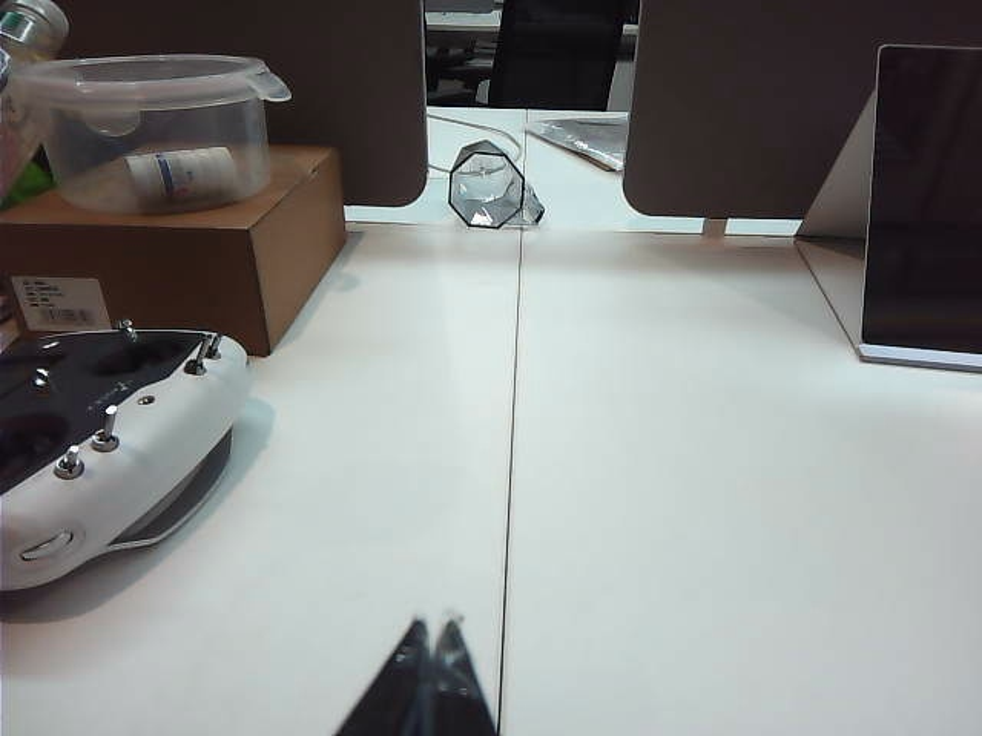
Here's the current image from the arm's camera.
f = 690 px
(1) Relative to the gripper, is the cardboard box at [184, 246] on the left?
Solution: Yes.
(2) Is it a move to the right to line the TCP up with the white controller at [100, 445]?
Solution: No.
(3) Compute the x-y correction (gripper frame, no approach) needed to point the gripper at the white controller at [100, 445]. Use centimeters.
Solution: 16.0 centimeters left, 8.9 centimeters down.
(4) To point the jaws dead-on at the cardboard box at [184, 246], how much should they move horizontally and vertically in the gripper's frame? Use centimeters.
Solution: 19.5 centimeters left, 6.6 centimeters down.
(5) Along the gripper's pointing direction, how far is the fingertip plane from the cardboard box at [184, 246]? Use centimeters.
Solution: 35.6 centimeters.
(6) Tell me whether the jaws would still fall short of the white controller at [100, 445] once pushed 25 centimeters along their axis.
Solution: No.
